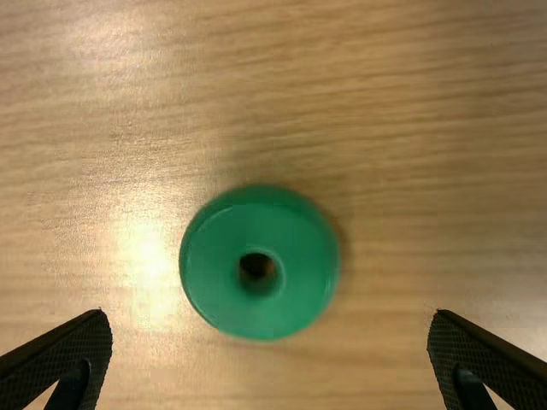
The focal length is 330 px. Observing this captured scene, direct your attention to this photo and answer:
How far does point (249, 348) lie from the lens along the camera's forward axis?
5.61 inches

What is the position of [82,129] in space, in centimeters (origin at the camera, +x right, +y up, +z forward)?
(-7.2, 3.0, 12.7)

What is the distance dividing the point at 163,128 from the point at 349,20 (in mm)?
77

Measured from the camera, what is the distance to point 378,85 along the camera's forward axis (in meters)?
0.12

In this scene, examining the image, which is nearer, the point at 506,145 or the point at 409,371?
the point at 506,145

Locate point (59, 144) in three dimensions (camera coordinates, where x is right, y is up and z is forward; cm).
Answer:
(-8.2, 2.4, 12.9)

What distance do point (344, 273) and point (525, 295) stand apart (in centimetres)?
7.2

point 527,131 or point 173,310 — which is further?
point 173,310

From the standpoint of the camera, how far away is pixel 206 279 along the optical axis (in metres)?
0.12

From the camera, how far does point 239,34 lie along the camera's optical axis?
116 mm

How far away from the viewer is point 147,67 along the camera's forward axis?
12.1cm

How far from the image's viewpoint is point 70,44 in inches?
4.76

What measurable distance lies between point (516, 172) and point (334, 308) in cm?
8.6

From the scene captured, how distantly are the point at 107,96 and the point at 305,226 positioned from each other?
0.291 feet

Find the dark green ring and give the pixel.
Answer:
[214, 266]

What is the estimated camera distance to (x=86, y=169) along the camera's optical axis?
130 mm

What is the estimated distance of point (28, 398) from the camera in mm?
65
